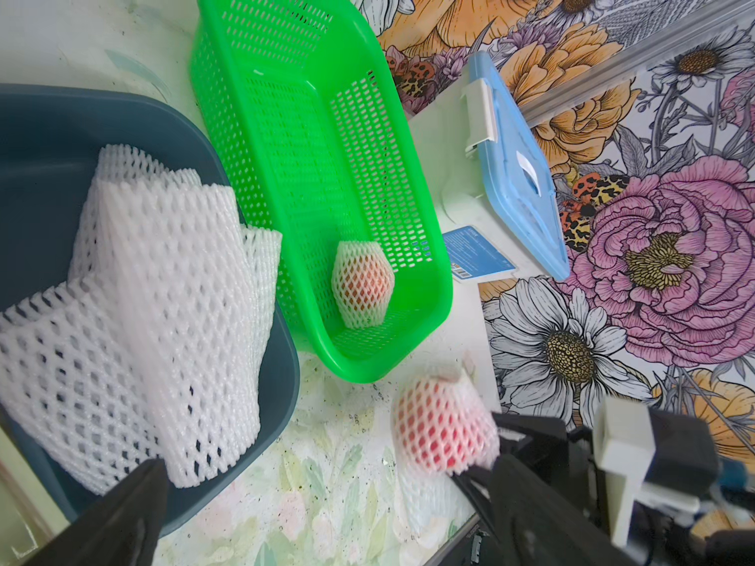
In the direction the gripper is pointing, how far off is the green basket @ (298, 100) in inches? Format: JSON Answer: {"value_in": 17.2}
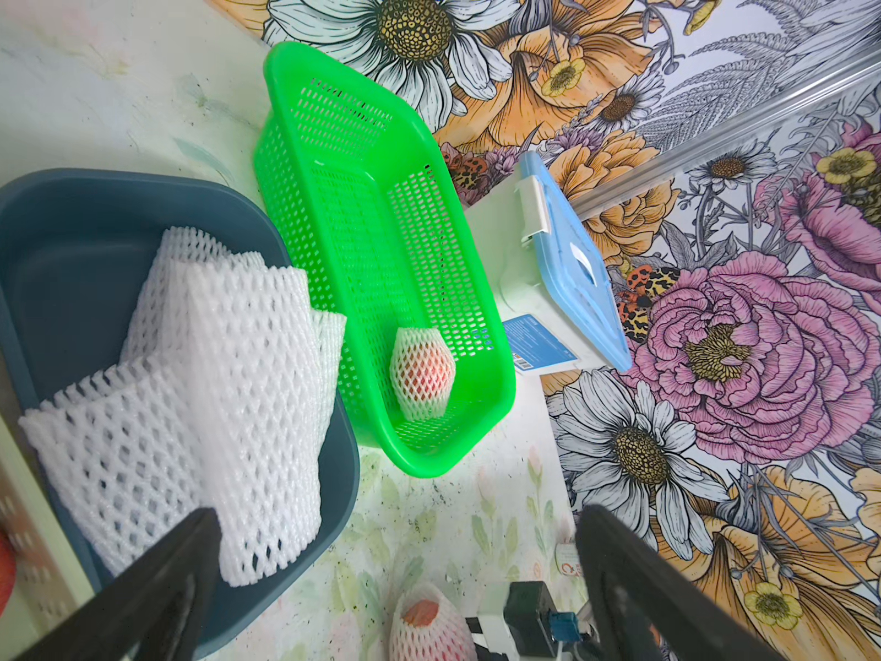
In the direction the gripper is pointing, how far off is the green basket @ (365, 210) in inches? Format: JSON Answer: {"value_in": 17.3}
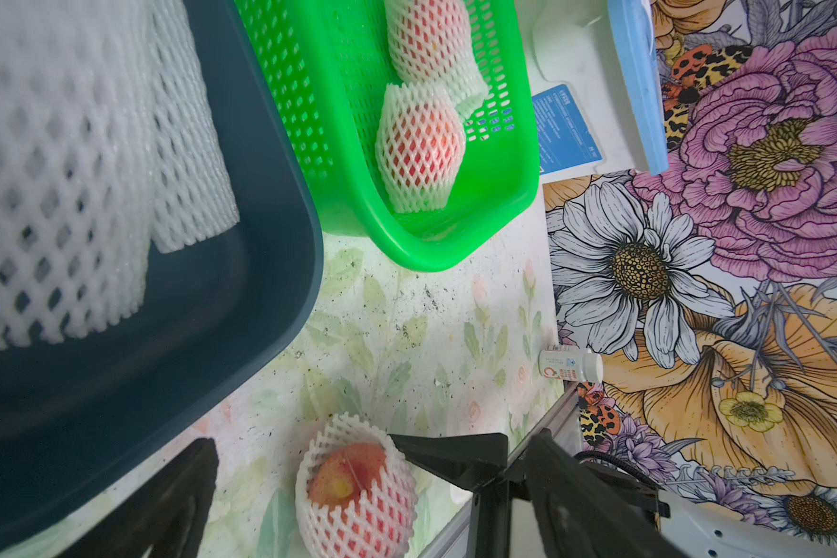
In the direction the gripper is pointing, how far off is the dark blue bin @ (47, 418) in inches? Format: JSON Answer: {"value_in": 1.2}
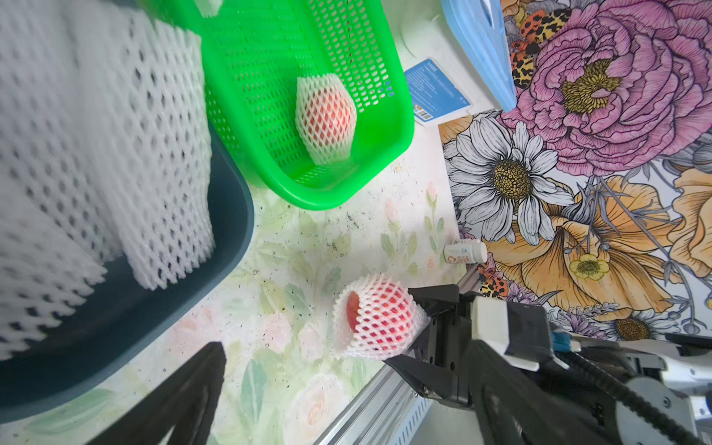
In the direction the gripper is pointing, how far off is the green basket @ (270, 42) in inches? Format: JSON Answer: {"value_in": 11.9}
